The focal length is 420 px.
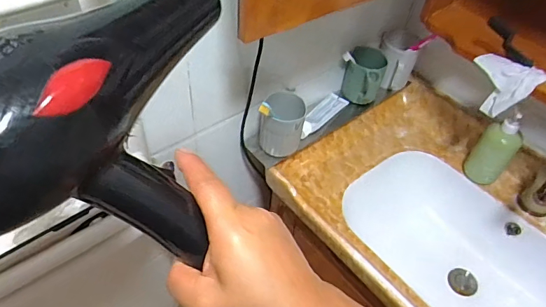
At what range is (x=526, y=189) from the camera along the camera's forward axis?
0.92 metres

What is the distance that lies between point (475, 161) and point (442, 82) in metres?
0.24

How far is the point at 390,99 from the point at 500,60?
0.35m

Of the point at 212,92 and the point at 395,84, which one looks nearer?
the point at 212,92

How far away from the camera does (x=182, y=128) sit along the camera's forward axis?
735 mm

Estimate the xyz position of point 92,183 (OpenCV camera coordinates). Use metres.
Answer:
(-0.098, 0.016, 0.225)

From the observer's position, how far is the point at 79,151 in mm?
215

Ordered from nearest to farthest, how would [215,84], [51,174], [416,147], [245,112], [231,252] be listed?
[51,174], [231,252], [215,84], [245,112], [416,147]

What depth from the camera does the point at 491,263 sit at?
95.1 centimetres

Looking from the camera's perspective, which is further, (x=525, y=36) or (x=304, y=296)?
(x=525, y=36)

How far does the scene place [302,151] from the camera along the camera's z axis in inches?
36.41

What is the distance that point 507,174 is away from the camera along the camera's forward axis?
3.198ft

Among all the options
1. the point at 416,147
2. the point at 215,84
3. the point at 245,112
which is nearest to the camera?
the point at 215,84

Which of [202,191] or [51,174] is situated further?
[202,191]

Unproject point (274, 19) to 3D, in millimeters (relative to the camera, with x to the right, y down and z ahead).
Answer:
(2, -171, 530)

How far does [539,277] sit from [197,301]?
855mm

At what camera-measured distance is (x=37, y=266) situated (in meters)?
0.47

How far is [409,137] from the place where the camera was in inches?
40.59

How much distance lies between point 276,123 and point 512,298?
2.071 feet

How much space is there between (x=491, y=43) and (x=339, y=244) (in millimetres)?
499

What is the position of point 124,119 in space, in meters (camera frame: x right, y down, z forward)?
(-0.085, -0.019, 0.239)

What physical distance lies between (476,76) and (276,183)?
0.54 m

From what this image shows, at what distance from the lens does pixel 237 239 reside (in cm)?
24.9
